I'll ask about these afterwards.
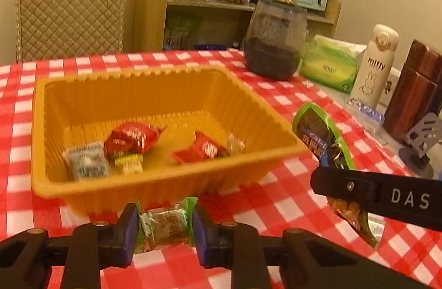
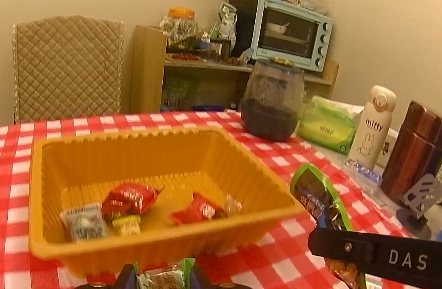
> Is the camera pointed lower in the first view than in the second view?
Yes.
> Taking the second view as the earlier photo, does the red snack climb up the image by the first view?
Yes.
